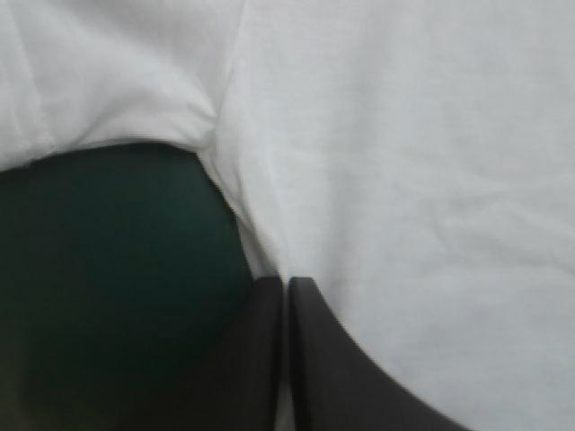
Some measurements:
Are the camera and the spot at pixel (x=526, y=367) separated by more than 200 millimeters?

No.

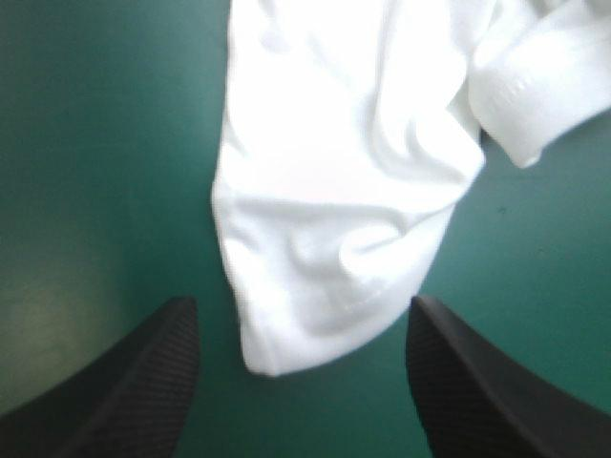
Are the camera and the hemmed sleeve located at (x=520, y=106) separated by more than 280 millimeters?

No.

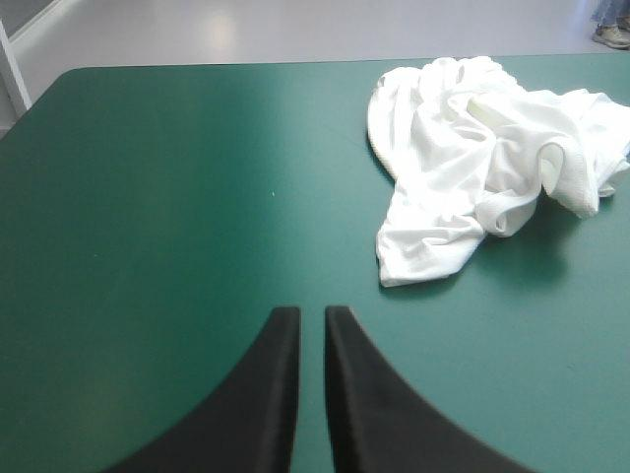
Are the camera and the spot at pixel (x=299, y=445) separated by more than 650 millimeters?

No.

